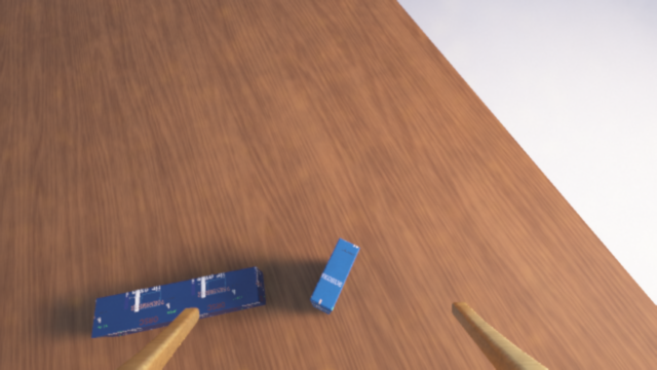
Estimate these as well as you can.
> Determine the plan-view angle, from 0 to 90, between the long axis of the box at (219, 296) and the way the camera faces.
76°
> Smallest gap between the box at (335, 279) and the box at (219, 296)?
55mm
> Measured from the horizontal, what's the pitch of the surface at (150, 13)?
0°
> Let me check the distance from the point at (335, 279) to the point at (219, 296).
133mm
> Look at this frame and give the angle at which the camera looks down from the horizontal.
64°
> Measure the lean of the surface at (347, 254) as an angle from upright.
90°
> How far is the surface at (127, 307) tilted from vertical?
90°
